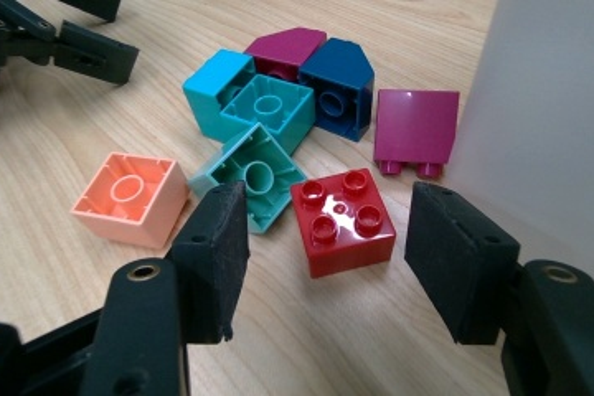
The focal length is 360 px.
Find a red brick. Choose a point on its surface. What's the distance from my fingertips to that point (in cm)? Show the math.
Where the fingertips would meet: at (327, 218), depth ≈ 11.2 cm
Red brick: at (344, 221), depth ≈ 12.7 cm
Forward = object depth - fingertip depth = 12.7 - 11.2 = 1.5 cm
Right of the fingertips ≈ 0.7 cm
Down from the fingertips ≈ 0.2 cm
Distance = √(forward² + right² + down²) = √(1.5² + 0.7² + 0.2²) = 1.7 cm
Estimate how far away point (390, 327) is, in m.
0.123
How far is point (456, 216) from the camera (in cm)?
7.9
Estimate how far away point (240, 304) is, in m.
0.132
